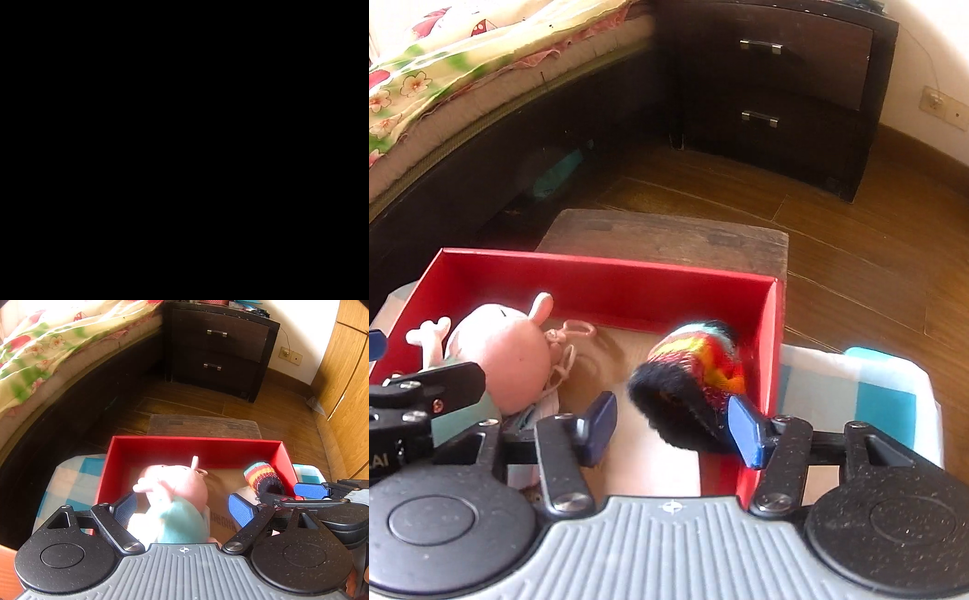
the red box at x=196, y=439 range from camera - 256mm
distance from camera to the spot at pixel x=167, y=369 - 899mm
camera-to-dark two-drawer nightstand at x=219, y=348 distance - 703mm
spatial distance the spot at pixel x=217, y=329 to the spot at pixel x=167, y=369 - 381mm
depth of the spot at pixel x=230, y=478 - 294mm
